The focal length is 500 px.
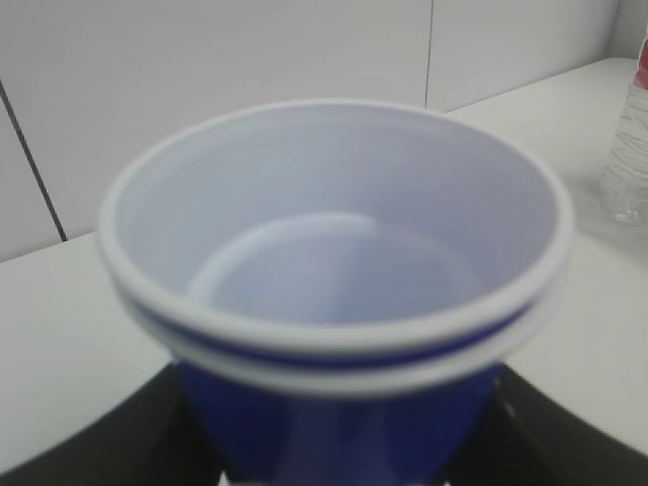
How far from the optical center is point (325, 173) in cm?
12.0

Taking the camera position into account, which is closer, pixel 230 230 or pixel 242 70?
pixel 230 230

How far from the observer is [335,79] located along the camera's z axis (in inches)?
19.94

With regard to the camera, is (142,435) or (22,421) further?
(22,421)

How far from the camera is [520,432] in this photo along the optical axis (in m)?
0.073

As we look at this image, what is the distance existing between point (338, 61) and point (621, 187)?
0.280 m

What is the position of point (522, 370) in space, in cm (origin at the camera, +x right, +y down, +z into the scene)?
(11.6, 8.4, 29.4)

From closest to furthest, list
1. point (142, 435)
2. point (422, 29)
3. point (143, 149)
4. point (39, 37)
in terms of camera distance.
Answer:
point (142, 435), point (39, 37), point (143, 149), point (422, 29)

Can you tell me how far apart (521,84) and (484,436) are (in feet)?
2.259

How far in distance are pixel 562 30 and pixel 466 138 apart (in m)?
0.690

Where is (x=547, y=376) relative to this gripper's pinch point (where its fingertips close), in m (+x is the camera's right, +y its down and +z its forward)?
(0.127, 0.055, 0.170)

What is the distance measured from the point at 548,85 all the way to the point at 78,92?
0.579 meters

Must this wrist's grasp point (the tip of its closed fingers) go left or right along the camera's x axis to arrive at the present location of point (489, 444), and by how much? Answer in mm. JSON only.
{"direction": "right", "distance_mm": 24}

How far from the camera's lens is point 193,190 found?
0.343 feet

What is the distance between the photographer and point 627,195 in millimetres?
413

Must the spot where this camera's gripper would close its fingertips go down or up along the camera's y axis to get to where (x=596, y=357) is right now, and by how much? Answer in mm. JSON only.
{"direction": "down", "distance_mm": 48}

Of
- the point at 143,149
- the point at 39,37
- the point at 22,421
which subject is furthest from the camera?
the point at 143,149

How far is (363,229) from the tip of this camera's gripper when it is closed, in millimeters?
32

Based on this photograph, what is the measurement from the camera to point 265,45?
44.9 centimetres

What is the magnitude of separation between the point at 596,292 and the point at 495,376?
0.307 meters

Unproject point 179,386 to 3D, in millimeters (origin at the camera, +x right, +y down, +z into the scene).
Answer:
(-25, 28, 88)

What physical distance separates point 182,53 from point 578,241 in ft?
1.162

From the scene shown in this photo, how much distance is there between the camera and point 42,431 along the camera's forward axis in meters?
0.274

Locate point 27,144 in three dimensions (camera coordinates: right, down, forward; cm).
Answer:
(-22.4, -6.2, 37.9)

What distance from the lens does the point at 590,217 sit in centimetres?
42.6

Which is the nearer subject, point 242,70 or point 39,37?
point 39,37

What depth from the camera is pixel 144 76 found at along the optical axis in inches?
15.88
